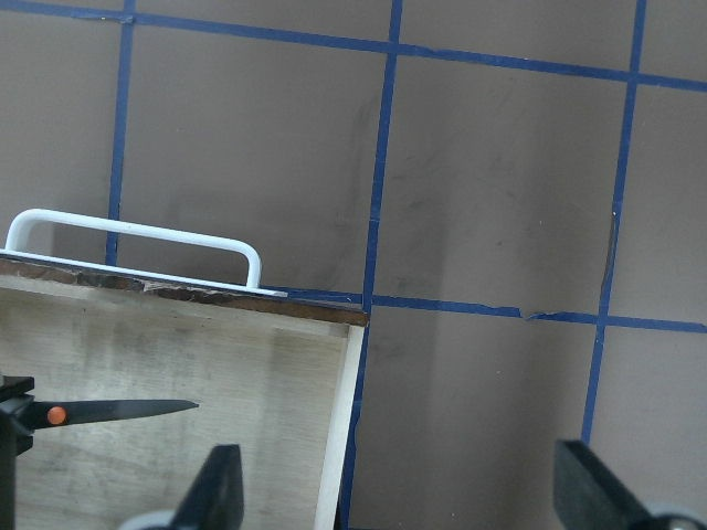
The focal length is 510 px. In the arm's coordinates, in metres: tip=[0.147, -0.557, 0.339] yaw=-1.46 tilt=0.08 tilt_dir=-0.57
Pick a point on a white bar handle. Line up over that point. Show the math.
White bar handle: pixel (18, 234)
Spot straight below the gripper: (360, 346)
Gap right in the picture ≈ -0.231 m
Gap up in the picture ≈ 0.078 m
Picture right, in the arm's axes = (cos(yaw), sin(yaw)) = (cos(-1.46), sin(-1.46)) = (0.111, -0.994)
Picture up, in the arm's axes = (-sin(yaw), cos(yaw)) = (0.994, 0.111)
Move = gap right · picture right + gap up · picture up = -0.231 · (0.111, -0.994) + 0.078 · (0.994, 0.111) = (0.052, 0.238) m
New position = tip + move = (0.147, -0.557) + (0.052, 0.238) = (0.199, -0.319) m
Length of the move = √(0.052² + 0.238²) = 0.244 m
Already lined up (within 0.02 m)? 0.244 ≥ 0.02, so no
